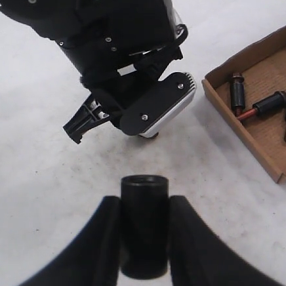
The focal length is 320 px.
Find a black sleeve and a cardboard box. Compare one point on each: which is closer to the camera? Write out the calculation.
Black sleeve: at (144, 233), depth ≈ 10.8 cm
Cardboard box: at (242, 138), depth ≈ 39.7 cm
Comparison: 10.8 < 39.7
Answer: black sleeve
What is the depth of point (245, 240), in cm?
36.6
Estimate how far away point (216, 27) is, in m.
0.486
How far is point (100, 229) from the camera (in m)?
0.090
